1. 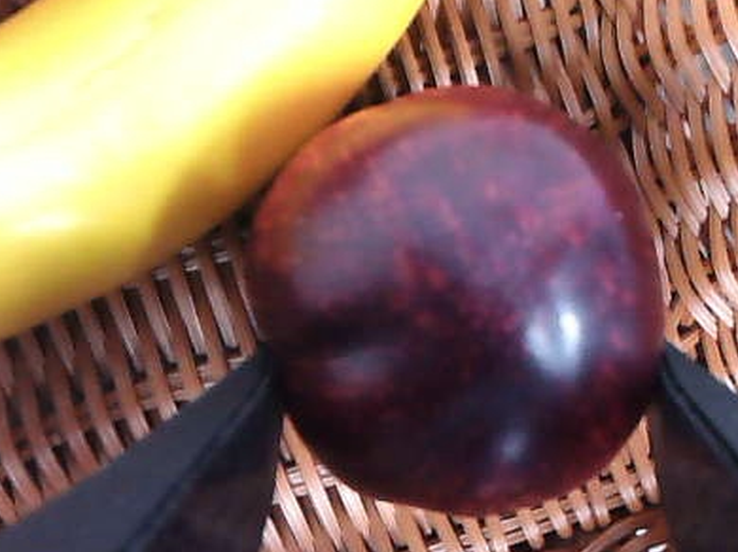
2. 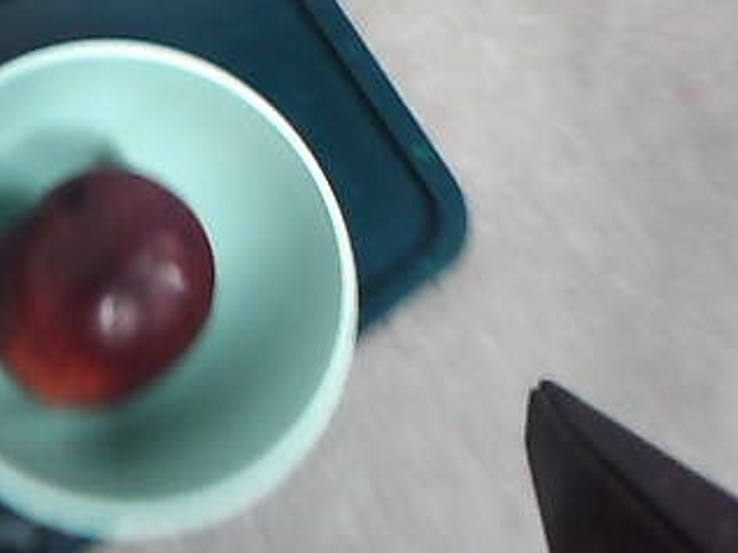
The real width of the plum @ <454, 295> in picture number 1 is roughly 0.05 meters.
